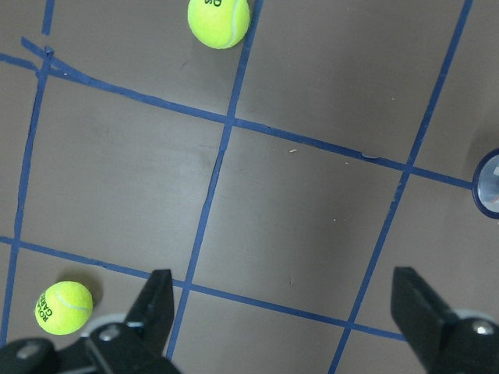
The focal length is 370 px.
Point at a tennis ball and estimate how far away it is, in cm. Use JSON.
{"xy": [63, 308], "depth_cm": 45.4}
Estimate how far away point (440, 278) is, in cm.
50.9
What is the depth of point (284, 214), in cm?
48.8
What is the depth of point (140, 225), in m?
0.491
